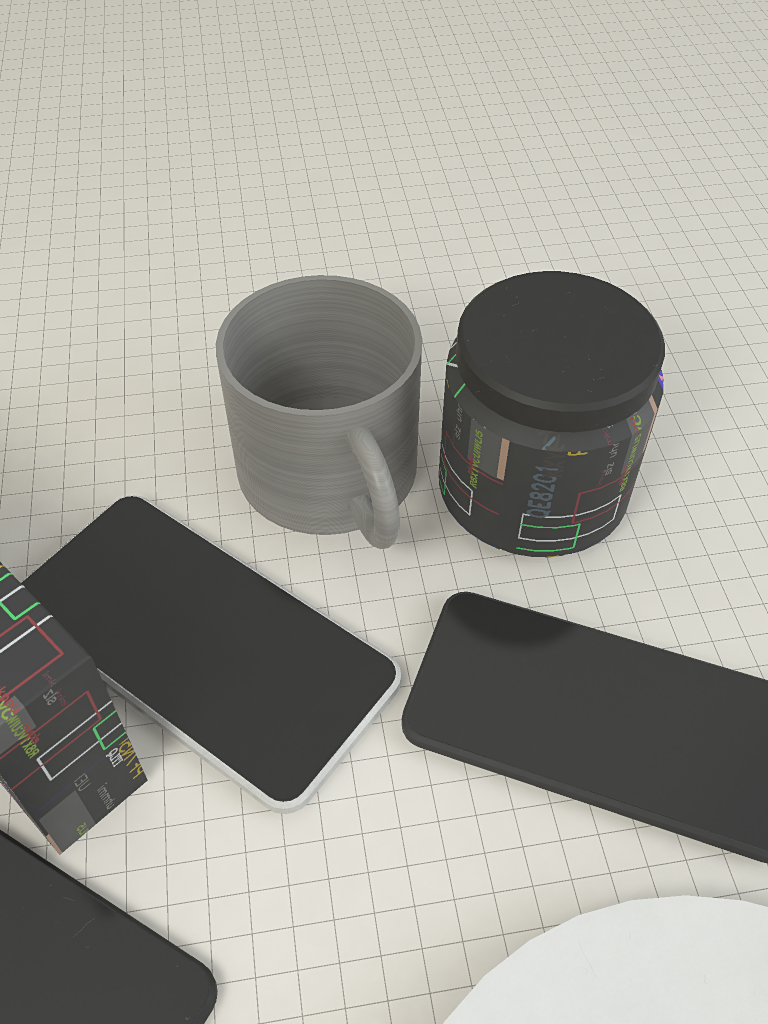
* **depth reading for the phone at column 216, row 651:** 0.394 metres
* **depth reading for the jar at column 548, row 411:** 0.361 metres
* **depth reading for the mug at column 323, row 368:** 0.472 metres
* **depth reading for the point at column 233, row 416:** 0.408 metres
* **depth reading for the point at column 323, row 589:** 0.422 metres
* **depth reading for the point at column 349, row 246:** 0.568 metres
* **camera range to the point at column 124, row 977:** 0.319 metres
* **lens-to-point at column 243, row 337 distance:** 0.430 metres
